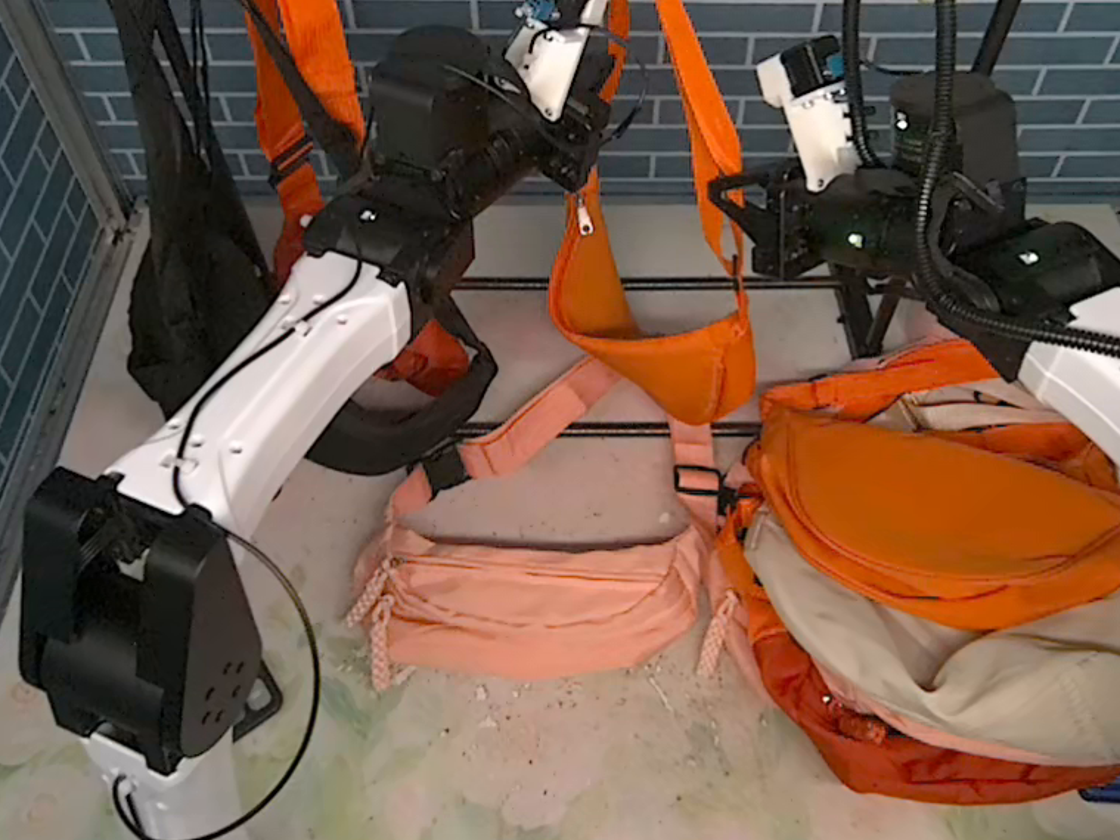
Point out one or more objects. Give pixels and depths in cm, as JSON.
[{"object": "black bag", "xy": [208, 254], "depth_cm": 87.5}]
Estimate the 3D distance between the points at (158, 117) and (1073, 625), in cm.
73.0
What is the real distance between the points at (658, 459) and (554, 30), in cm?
48.1
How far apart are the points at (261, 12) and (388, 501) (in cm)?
42.3
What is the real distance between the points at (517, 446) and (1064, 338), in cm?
55.6
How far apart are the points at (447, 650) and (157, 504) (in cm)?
42.7
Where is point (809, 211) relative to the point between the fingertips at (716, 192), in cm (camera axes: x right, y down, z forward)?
5.0, 2.1, -8.7
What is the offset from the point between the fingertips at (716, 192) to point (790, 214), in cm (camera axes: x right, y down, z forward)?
3.5, 2.4, -9.8
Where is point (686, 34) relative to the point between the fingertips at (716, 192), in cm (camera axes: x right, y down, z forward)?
-2.5, -10.2, -4.8
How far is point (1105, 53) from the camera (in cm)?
112.5
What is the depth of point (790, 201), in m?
0.681
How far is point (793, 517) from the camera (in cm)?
84.5
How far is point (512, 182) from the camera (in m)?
0.704
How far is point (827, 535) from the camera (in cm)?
81.2
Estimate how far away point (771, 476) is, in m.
0.886
